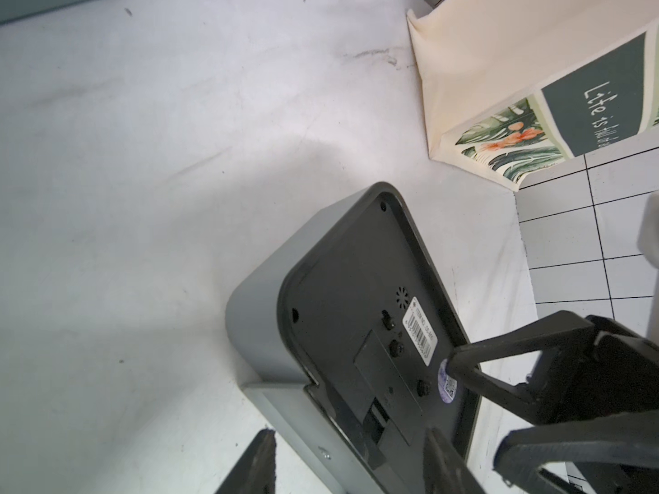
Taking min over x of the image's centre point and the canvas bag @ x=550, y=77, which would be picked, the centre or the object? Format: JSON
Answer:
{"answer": "the centre"}
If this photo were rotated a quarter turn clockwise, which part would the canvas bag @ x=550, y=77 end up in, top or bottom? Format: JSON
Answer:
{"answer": "bottom"}
